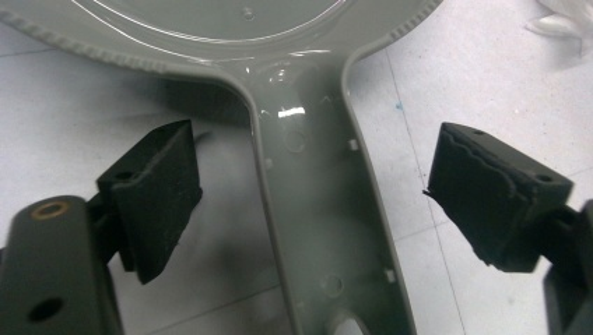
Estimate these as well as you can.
Measured from the camera, the farther of the point at (441,147) and the point at (431,311) is the point at (431,311).
The depth of the point at (367,66) is 117 millimeters.
Between the point at (431,311) and the point at (290,295), the distance is 70 millimeters.
The point at (290,295) lies at roughly 78 millimeters from the camera.
